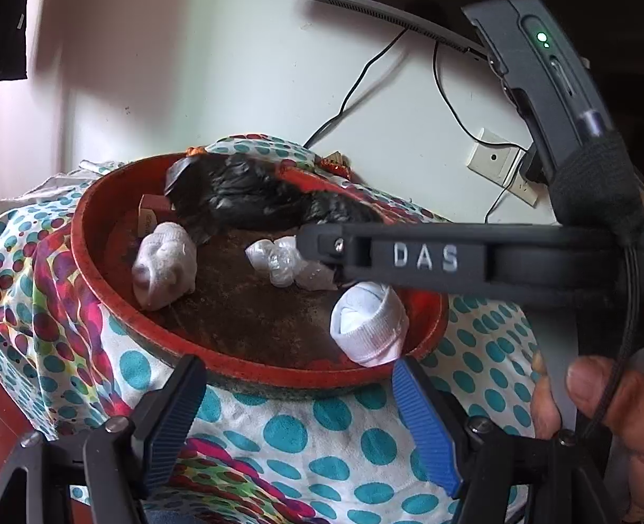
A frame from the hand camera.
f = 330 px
<question>I need to know which is nearer the camera, point <133, 152> or point <544, 195>.</question>
<answer>Point <544, 195></answer>
<question>Guess how far point <50, 266> is from the lens. In centimeters, please.</question>
<answer>19.1 cm</answer>
<question>Find the dotted cloth. Give the pixel, then the depth in centimeters.</question>
<answer><304, 440>, 16.4 cm</answer>
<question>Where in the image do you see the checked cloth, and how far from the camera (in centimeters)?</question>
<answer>Not in view</answer>
